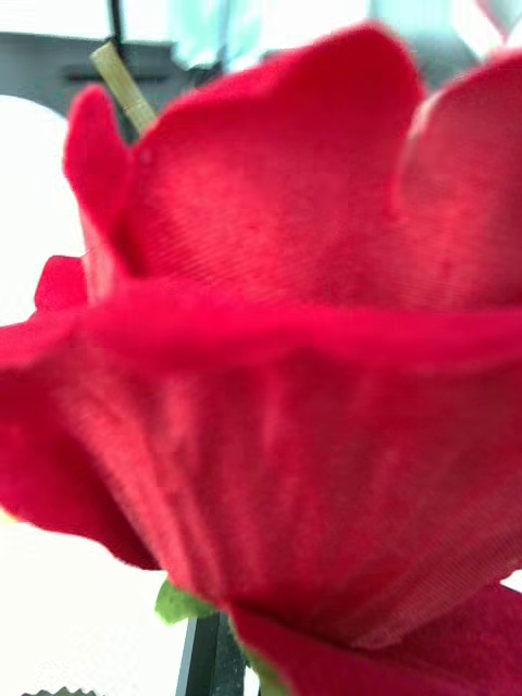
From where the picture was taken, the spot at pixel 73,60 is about one hundred seventy-two centimetres away.
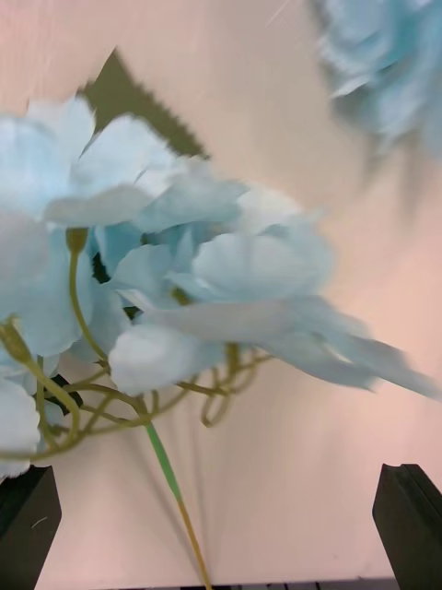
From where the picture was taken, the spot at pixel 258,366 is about eighteen centimetres away.
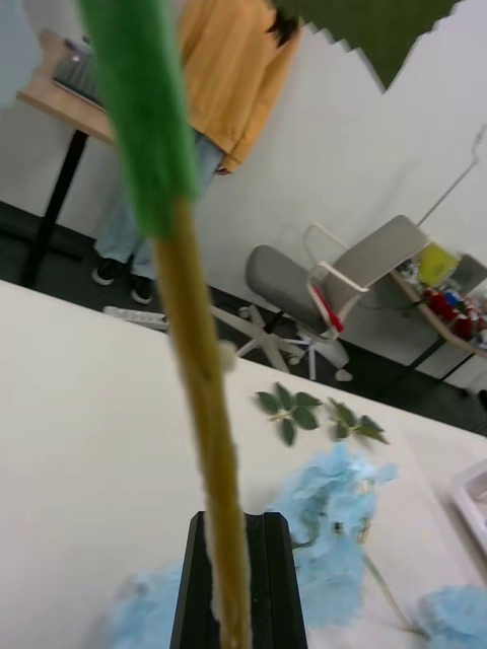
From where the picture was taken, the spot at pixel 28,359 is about forty-three centimetres away.
